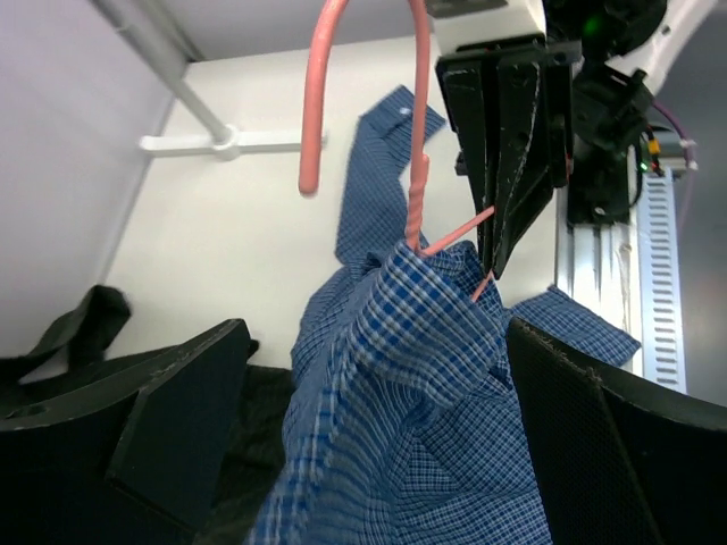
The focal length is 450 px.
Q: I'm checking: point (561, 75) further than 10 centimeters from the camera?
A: Yes.
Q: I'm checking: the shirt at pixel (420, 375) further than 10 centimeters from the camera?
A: Yes.
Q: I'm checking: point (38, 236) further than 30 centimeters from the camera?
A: Yes.
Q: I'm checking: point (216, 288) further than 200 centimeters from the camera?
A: No.
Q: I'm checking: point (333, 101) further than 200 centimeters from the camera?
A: No.
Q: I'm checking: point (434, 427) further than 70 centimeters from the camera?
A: No.
